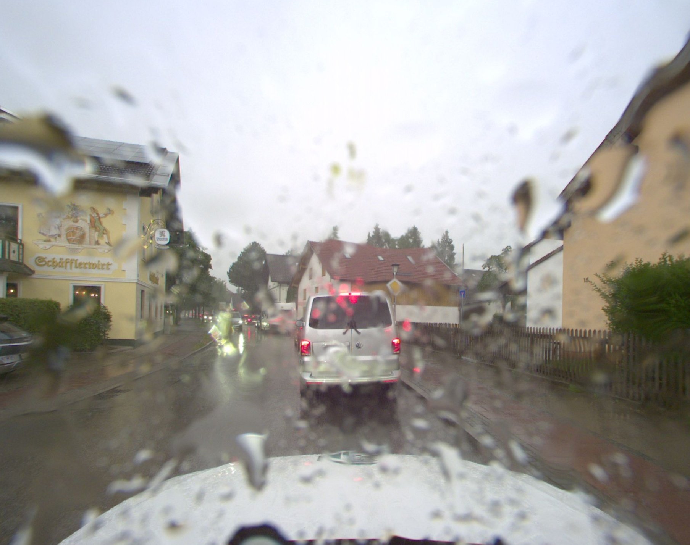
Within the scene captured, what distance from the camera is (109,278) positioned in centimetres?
1540

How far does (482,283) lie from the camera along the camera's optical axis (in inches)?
1170

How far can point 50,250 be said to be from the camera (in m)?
14.8

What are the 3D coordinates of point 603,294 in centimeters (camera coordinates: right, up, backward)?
(419, -37, -603)

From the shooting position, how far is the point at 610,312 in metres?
6.04

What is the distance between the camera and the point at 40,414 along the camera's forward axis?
6.06 m

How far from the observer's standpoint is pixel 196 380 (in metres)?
8.71

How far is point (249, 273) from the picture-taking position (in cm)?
7725

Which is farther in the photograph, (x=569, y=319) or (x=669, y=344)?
(x=569, y=319)

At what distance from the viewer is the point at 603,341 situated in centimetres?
600

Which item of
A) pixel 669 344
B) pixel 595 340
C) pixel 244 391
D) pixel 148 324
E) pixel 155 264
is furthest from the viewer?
pixel 155 264

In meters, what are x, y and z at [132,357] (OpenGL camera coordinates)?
(-7.91, -3.12, -13.47)

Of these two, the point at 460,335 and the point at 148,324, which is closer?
the point at 460,335

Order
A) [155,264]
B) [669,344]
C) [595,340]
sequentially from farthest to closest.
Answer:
[155,264]
[595,340]
[669,344]

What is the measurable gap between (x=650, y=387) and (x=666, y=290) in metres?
1.37

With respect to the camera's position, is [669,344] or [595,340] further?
[595,340]

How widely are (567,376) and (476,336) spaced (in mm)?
3778

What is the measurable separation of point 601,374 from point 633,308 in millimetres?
1207

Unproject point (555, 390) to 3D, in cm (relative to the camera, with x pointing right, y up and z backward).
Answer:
(375, -208, -644)

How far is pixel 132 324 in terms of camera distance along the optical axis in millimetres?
15509

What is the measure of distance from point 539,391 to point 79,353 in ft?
47.0

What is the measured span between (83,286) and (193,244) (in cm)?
1918

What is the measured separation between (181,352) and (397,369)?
1186 centimetres
